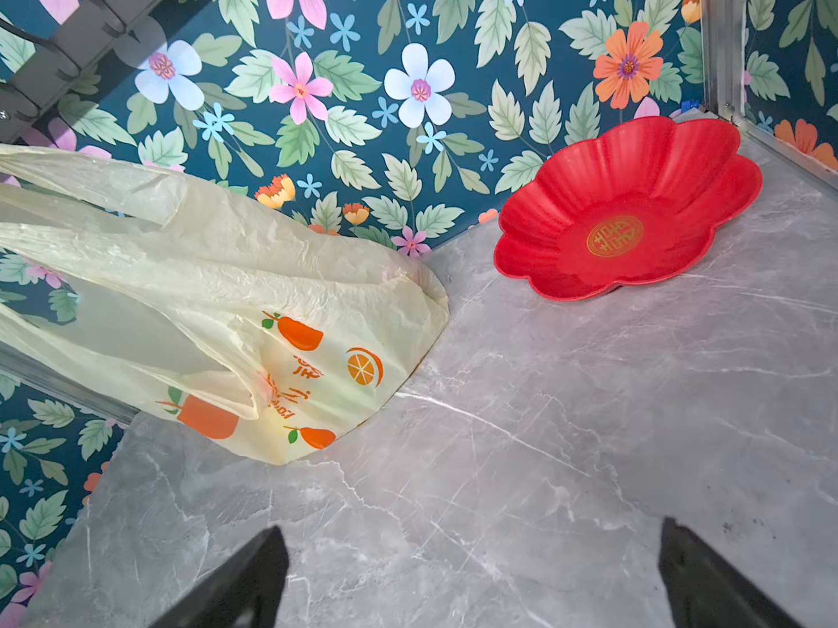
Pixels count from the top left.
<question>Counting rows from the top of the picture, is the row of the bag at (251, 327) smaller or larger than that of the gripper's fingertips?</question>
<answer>smaller</answer>
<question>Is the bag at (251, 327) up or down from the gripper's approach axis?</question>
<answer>down</answer>
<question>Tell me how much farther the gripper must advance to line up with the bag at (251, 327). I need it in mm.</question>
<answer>about 243 mm</answer>
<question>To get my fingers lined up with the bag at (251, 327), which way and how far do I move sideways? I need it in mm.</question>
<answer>left 191 mm</answer>
